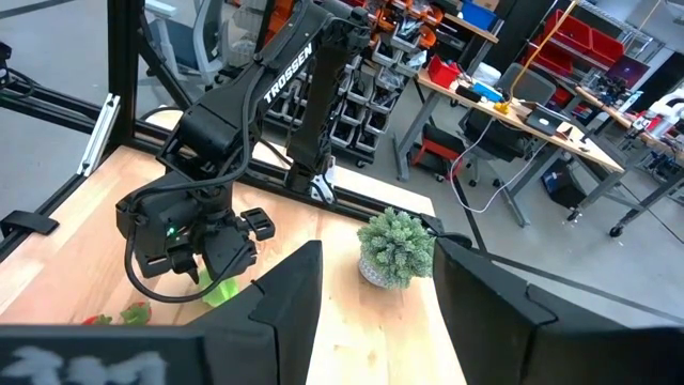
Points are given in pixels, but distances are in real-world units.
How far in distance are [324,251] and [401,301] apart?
0.176 meters

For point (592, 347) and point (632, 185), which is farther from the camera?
point (632, 185)

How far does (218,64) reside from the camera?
83.91 inches

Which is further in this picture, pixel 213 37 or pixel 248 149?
pixel 213 37

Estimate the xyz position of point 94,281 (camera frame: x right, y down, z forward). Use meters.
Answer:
(-0.343, 0.120, 0.471)

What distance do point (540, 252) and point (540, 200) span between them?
1005 millimetres

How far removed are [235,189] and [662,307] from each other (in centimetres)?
373.2

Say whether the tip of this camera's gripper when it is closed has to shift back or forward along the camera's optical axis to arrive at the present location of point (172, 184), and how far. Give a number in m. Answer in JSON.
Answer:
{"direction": "forward", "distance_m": 0.233}

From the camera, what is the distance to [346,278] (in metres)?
0.652

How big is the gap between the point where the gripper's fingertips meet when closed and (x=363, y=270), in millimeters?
559

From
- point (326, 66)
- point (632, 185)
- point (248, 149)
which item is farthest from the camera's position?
point (632, 185)

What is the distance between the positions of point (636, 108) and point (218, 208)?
4.512m

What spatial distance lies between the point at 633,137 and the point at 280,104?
10.547 feet

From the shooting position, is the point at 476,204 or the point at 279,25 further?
the point at 476,204

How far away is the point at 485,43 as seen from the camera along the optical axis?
14.393ft

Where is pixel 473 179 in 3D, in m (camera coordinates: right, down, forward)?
(1.229, -0.147, 3.241)

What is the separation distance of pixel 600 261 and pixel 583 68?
2941 millimetres

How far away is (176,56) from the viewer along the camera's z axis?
2.030m

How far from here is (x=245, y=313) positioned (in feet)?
0.200

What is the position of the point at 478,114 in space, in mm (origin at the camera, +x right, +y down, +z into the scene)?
(1121, -663, 2859)

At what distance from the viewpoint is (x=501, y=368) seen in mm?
67

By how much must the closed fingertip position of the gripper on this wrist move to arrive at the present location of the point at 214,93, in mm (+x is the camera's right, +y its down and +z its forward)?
(-148, -126, 257)

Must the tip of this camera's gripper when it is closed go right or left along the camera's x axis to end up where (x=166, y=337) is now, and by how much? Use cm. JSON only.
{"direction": "left", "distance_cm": 2.8}

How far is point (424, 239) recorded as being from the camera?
24.42 inches

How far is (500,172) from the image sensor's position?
3447 millimetres

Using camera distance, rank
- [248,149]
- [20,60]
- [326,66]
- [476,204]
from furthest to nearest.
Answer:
1. [476,204]
2. [20,60]
3. [326,66]
4. [248,149]

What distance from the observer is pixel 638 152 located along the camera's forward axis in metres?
3.135
